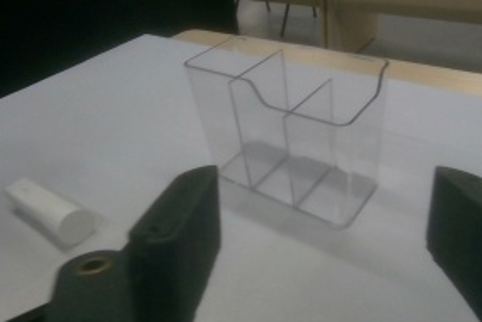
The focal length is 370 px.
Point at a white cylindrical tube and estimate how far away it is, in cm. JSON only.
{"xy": [63, 218], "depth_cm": 25.6}
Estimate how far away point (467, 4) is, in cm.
144.3
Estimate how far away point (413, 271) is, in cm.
22.7
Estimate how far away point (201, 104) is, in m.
0.269
